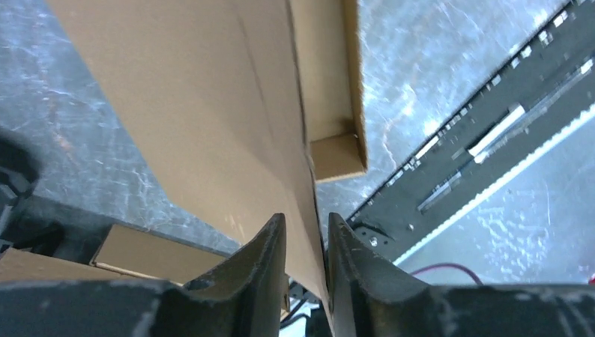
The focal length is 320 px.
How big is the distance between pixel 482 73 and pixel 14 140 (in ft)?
1.560

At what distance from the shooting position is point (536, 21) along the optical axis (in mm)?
276

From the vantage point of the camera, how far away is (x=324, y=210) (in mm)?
421

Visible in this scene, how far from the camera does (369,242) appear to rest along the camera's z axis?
0.445 m

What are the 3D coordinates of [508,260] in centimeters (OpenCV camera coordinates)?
(33.7, 14.8, 49.9)

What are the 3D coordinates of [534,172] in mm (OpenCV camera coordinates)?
(293, 5, 385)

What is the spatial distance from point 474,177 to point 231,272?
38.7cm

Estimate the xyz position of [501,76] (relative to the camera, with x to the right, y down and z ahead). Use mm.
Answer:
(200, -90, 309)

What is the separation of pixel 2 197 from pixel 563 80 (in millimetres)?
558

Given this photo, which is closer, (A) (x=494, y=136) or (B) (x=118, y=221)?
(A) (x=494, y=136)

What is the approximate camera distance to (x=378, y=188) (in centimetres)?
40.0

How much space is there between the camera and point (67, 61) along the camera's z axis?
0.291 meters

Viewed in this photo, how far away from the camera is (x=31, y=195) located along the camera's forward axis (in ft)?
1.282

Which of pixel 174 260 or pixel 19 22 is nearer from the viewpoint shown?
pixel 19 22

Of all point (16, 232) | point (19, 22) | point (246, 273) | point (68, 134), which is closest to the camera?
point (246, 273)

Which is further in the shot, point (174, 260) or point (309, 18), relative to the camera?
point (174, 260)

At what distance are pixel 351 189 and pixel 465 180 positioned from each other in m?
0.141

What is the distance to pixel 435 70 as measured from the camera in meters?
0.303

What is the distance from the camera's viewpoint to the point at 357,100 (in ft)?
0.983

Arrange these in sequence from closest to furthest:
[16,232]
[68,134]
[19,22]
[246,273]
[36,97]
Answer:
[246,273], [19,22], [36,97], [68,134], [16,232]

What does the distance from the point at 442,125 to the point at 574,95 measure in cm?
13.4

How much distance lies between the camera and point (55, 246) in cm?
43.0

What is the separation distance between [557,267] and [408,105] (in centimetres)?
43.7
